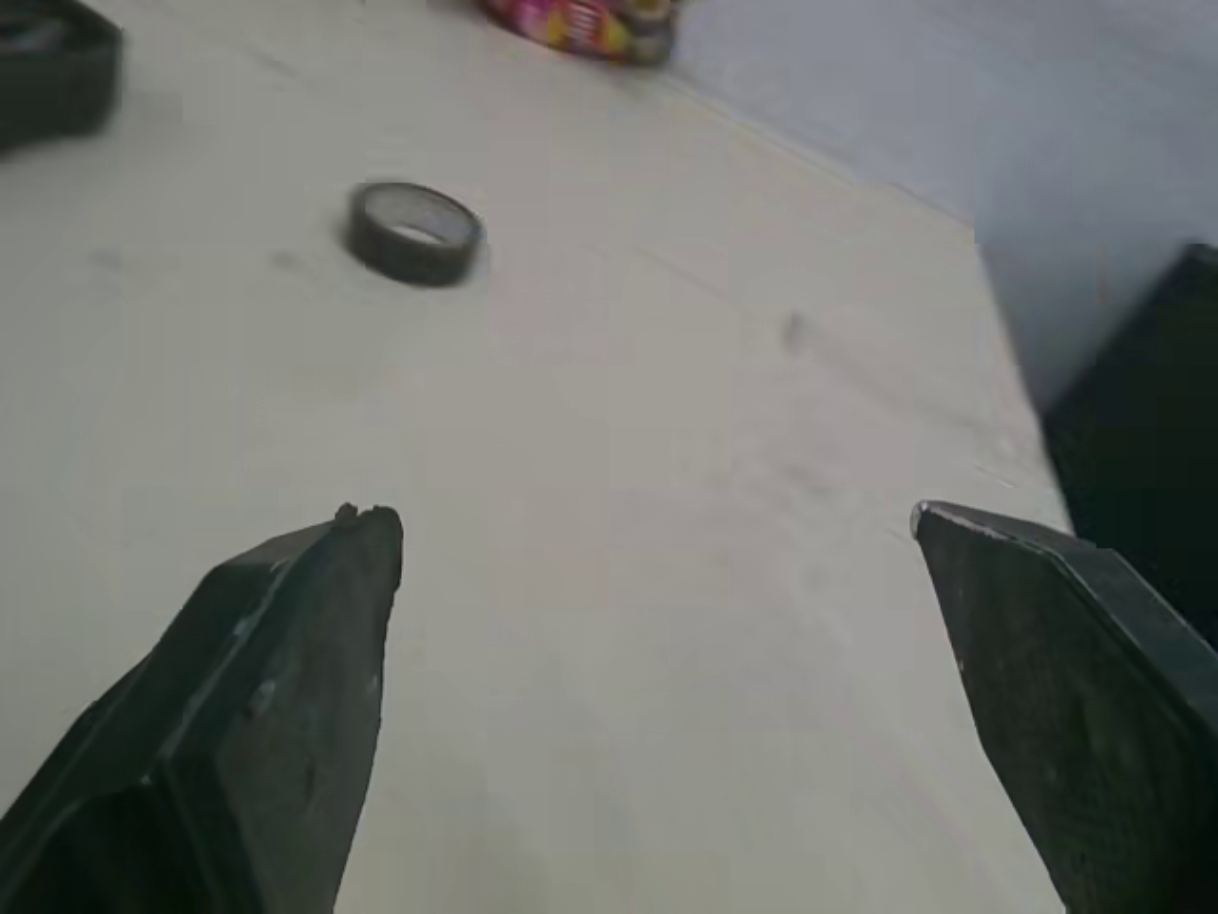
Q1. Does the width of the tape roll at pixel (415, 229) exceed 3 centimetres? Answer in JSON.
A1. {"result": true}

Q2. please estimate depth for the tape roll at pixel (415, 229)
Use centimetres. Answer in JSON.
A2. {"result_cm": 29.6}

